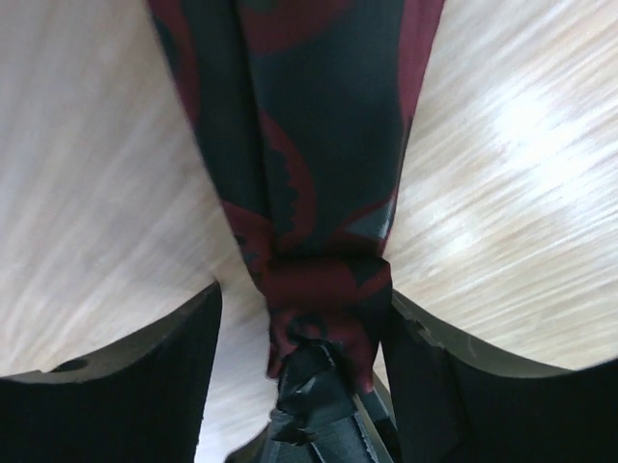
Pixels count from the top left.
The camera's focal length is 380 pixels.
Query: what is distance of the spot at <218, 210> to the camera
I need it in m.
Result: 0.117m
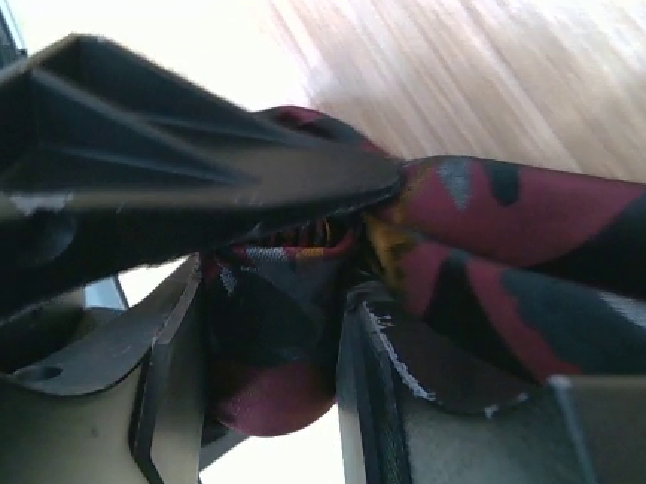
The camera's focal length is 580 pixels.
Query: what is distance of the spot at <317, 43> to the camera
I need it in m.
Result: 0.148m
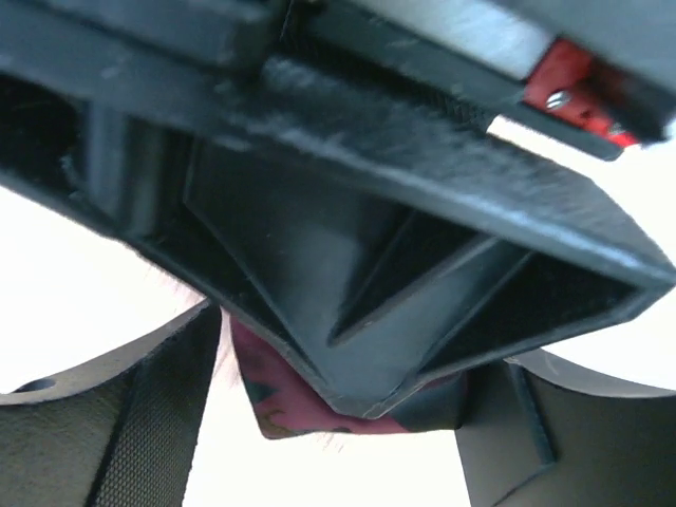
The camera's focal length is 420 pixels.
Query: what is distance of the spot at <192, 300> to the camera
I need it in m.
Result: 0.155m
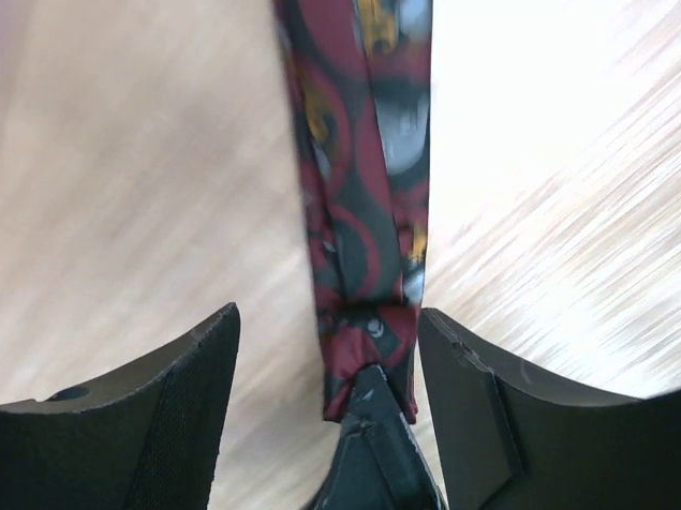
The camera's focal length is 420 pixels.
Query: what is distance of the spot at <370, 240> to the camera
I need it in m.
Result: 0.228m
